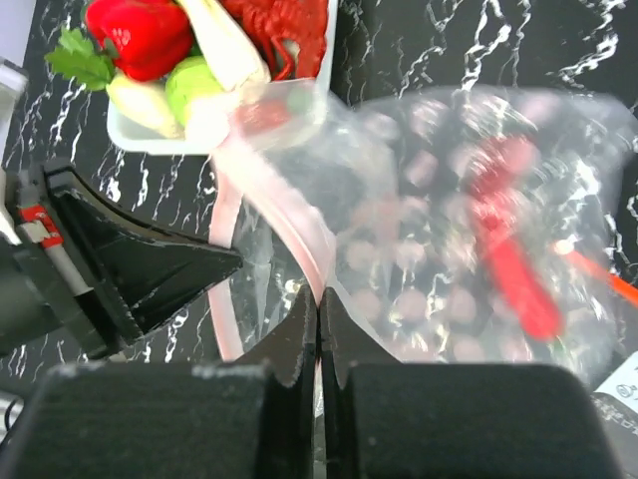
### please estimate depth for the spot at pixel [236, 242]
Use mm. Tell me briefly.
The spot at pixel [236, 242] has a depth from the camera of 263 mm.

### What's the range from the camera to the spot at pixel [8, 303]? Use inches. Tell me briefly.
The depth of the spot at pixel [8, 303] is 6.9 in.

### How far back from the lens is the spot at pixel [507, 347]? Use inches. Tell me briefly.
Looking through the camera, the spot at pixel [507, 347] is about 14.6 in away.

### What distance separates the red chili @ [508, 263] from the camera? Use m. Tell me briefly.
The distance from the camera to the red chili @ [508, 263] is 0.396 m.

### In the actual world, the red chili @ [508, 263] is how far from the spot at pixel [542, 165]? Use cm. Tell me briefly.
Going straight from the red chili @ [508, 263] to the spot at pixel [542, 165] covers 11.6 cm.

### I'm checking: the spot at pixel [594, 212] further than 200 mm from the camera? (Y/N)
Y.

